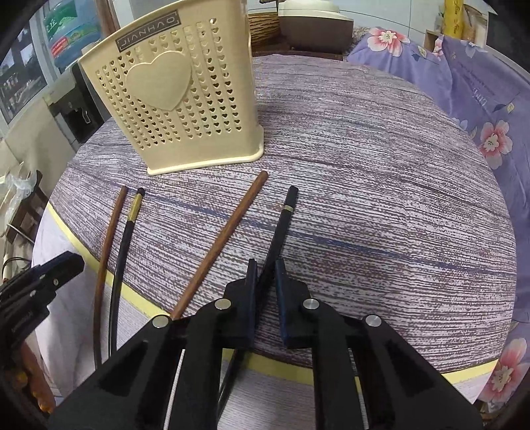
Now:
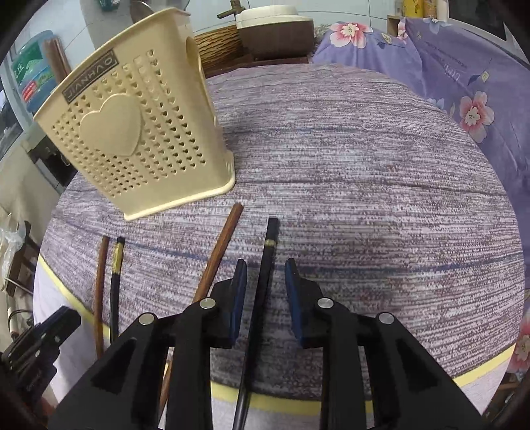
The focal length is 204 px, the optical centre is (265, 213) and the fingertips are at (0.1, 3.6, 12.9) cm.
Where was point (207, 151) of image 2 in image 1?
[245, 119]
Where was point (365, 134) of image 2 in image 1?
[388, 134]
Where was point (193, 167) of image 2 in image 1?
[228, 132]
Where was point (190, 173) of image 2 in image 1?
[224, 137]
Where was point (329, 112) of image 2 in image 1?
[357, 109]
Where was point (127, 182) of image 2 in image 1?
[159, 136]
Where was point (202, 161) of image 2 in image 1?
[238, 127]
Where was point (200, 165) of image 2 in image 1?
[236, 131]
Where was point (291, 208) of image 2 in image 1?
[312, 184]
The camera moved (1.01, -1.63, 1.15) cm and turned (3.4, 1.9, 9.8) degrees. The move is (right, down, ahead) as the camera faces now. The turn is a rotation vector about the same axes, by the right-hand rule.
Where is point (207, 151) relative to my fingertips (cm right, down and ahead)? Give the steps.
Same point in image 1: (245, 119)
Lens distortion: too large to triangulate
Depth by eye ≈ 14.5 cm
Right of the camera ≈ -4.4 cm
Down from the camera ≈ -4.7 cm
Offset = (right, down, depth) - fingertips = (-4.4, -4.7, 14.5) - (0.1, 3.6, 12.9) = (-4.5, -8.3, 1.6) cm
Between the fingers? no
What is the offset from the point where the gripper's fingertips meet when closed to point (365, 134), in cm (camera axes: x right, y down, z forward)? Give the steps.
Same point in image 1: (388, 134)
Lens distortion: too large to triangulate
Depth by eye ≈ 19.4 cm
Right of the camera ≈ 11.0 cm
Down from the camera ≈ -8.8 cm
Offset = (right, down, depth) - fingertips = (11.0, -8.8, 19.4) - (0.1, 3.6, 12.9) = (10.9, -12.4, 6.5) cm
Between the fingers? no
